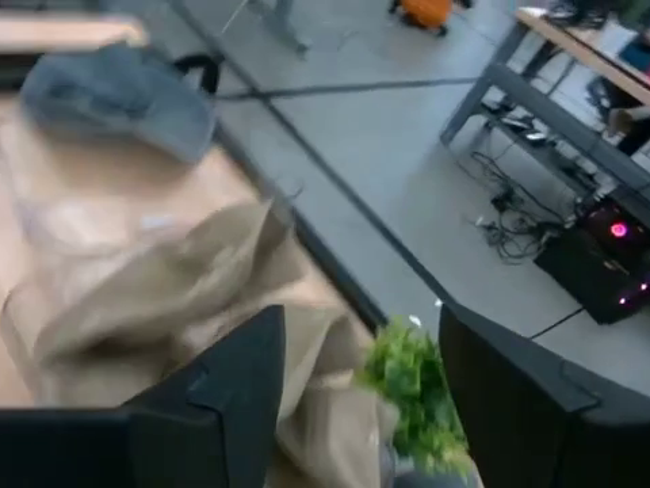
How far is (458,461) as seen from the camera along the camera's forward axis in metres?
0.325

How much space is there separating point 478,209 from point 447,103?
3.842 feet

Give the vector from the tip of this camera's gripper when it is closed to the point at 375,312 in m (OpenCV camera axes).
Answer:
(0.051, 0.061, 0.402)

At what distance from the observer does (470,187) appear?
254.6 cm

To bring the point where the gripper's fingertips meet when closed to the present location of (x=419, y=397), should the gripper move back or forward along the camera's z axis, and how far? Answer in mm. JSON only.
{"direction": "forward", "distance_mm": 199}

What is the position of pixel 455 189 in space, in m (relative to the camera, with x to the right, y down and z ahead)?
(0.738, -0.310, 2.478)

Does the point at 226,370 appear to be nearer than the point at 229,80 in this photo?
Yes

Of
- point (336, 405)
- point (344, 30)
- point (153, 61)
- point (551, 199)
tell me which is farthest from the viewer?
point (344, 30)

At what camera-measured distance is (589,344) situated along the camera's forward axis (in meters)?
2.019

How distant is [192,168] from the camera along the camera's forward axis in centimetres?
57.0

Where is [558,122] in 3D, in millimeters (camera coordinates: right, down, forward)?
(1249, -648, 2340)

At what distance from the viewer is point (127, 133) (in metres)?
0.529

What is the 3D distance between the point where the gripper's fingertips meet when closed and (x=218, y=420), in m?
0.056

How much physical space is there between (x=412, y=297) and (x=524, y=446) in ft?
5.814

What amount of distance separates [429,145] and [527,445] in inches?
109.38

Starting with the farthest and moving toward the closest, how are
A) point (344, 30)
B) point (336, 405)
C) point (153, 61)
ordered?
point (344, 30) → point (153, 61) → point (336, 405)

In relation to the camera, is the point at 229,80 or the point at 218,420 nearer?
the point at 218,420

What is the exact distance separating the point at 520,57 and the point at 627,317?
1.587 m

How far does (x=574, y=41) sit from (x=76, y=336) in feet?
8.131

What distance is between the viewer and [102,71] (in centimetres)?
57.5

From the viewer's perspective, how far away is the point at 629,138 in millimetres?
2167

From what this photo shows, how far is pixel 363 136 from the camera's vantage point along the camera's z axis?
8.149ft

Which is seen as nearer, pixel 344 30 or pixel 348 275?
pixel 348 275

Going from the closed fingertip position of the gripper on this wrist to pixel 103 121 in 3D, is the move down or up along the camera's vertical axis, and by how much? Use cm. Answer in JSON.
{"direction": "up", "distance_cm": 16.0}

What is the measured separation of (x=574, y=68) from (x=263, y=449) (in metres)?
3.204

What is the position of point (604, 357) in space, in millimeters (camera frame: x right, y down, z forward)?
(1281, 518, 1999)

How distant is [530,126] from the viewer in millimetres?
2650
